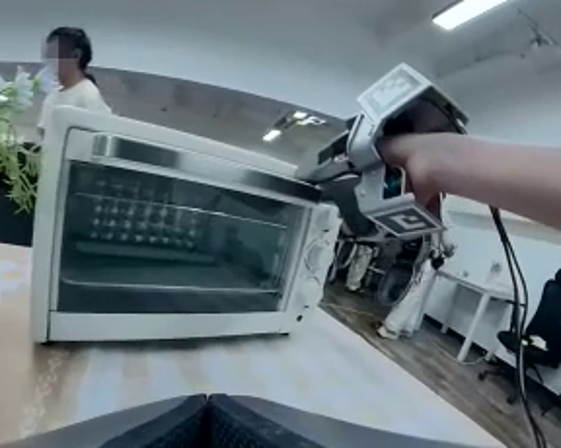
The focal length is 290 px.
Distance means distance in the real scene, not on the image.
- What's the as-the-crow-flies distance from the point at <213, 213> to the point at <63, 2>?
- 4.15 meters
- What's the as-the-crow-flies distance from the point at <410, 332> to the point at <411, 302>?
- 0.42 meters
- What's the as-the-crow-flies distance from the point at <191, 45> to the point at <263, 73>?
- 0.93 meters
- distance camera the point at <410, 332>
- 3.41 meters
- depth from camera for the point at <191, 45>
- 3.18 meters
